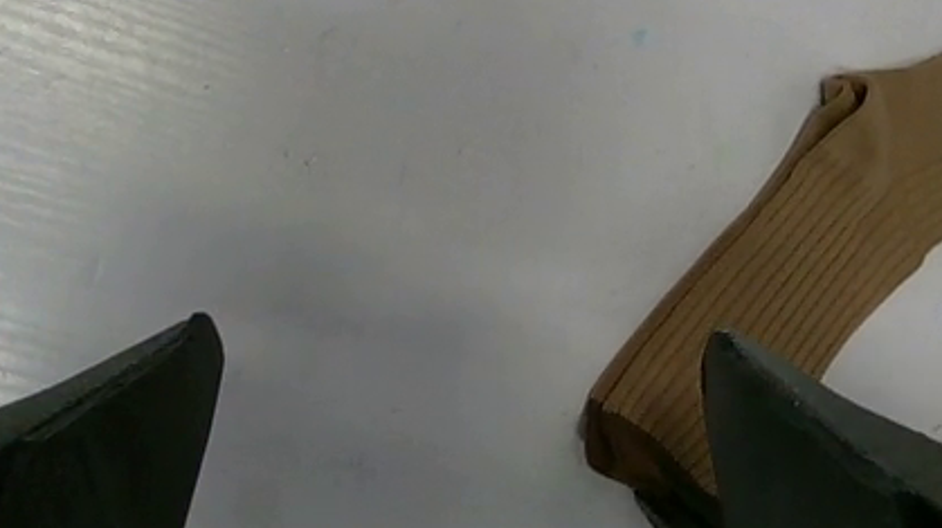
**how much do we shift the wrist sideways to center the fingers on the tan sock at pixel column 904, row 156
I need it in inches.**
6.9 right

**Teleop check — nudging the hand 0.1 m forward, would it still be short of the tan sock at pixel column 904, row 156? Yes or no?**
yes

